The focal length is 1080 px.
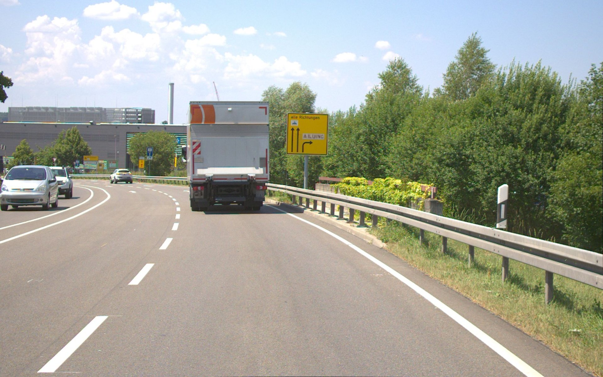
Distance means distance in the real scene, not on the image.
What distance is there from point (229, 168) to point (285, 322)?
23.6 metres

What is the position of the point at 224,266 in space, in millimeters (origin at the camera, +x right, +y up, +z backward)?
(-1114, -1213, -16028)

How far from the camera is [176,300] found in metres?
12.0

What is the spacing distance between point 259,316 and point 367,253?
26.2 ft

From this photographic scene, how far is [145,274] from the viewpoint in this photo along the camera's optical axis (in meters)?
14.8

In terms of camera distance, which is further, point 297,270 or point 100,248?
point 100,248

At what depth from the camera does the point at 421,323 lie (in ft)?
34.4

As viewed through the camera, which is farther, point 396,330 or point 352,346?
point 396,330

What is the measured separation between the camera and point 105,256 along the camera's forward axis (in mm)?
18067

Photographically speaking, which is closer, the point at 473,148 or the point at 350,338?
the point at 350,338

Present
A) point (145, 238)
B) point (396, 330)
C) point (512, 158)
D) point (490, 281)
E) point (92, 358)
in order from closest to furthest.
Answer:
1. point (92, 358)
2. point (396, 330)
3. point (490, 281)
4. point (145, 238)
5. point (512, 158)

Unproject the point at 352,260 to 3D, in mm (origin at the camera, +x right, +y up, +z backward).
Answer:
(844, -1208, -17263)

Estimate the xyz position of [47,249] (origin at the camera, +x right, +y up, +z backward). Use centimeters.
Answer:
(-443, -113, -1891)

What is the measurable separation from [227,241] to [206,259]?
12.4 ft

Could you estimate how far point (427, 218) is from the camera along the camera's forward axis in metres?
19.6

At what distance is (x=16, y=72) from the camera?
56077 millimetres

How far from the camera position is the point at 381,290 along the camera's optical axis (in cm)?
1307

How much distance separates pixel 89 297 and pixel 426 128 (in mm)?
47658

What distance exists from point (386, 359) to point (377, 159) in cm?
5652

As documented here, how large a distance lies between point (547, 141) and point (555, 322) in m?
36.1

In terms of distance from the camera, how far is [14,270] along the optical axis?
15.4 meters

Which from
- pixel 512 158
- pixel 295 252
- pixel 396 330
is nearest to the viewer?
pixel 396 330

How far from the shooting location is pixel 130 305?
11570mm
